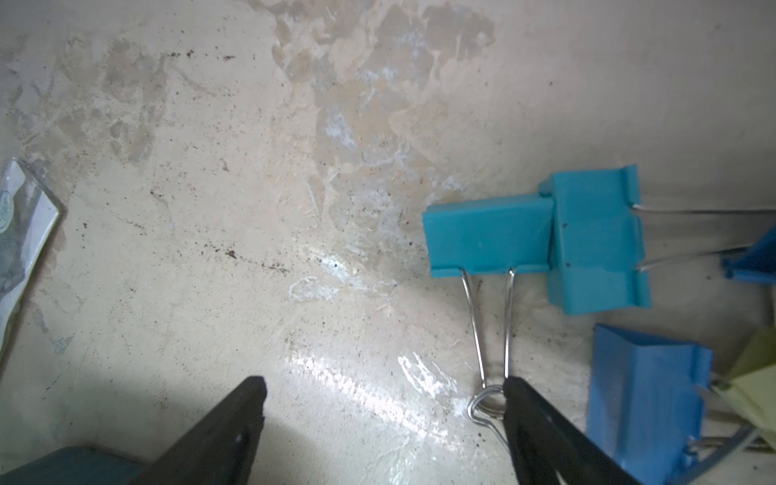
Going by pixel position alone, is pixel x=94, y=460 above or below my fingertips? below
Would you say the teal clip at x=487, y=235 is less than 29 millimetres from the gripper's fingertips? nope
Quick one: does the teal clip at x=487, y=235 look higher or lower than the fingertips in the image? higher
